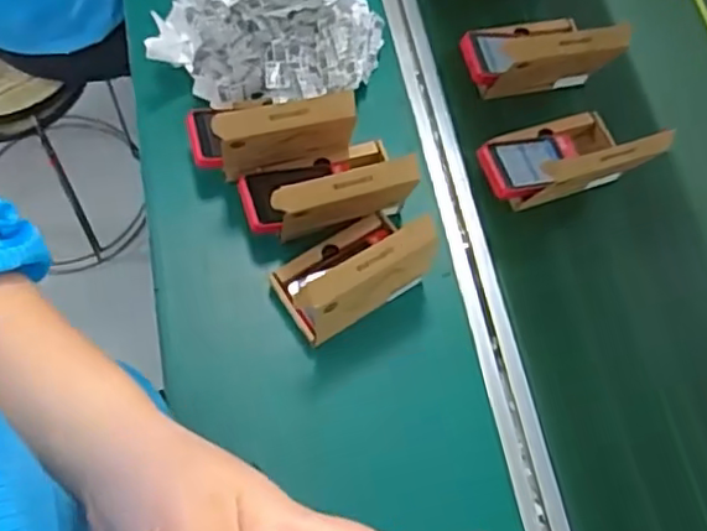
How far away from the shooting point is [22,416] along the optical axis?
317 mm

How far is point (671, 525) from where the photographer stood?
34.96 inches

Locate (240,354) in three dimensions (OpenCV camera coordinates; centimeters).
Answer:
(-10.8, 8.6, 72.3)

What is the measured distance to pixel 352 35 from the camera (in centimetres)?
79.3

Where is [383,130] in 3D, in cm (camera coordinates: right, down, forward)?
(3.3, -14.8, 82.8)

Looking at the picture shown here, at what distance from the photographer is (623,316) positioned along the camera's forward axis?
950 millimetres

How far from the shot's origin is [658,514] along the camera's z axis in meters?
0.90

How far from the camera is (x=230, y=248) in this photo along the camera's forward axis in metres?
0.77

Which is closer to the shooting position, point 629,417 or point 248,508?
point 248,508

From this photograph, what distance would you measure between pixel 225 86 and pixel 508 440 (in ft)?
1.53

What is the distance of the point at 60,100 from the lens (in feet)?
3.85

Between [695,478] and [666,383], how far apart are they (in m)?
0.12

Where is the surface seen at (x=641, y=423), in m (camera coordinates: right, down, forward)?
(0.361, 0.198, 0.936)

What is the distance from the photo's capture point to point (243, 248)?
2.528 feet

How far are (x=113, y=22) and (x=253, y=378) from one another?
62.5 centimetres

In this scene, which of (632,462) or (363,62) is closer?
(363,62)

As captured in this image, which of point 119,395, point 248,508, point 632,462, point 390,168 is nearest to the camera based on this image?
point 248,508

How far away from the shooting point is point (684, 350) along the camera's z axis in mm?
927

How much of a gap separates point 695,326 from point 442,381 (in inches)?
15.20

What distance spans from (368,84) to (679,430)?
0.56 m

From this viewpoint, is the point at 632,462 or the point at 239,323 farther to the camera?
the point at 632,462

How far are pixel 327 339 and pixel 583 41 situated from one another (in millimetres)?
410

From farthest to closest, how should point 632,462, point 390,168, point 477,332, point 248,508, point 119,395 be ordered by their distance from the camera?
point 632,462, point 477,332, point 390,168, point 119,395, point 248,508
